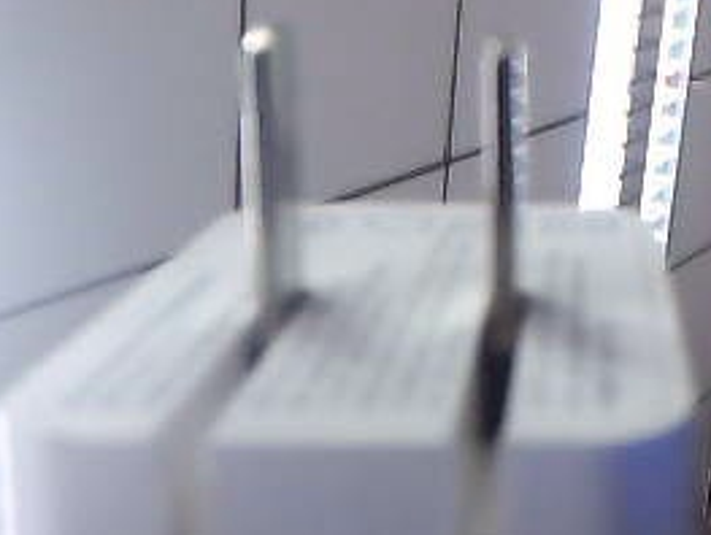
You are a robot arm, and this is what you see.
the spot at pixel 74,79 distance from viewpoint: 1.8 metres
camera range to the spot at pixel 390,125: 2.4 metres
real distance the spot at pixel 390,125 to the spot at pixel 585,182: 0.9 metres
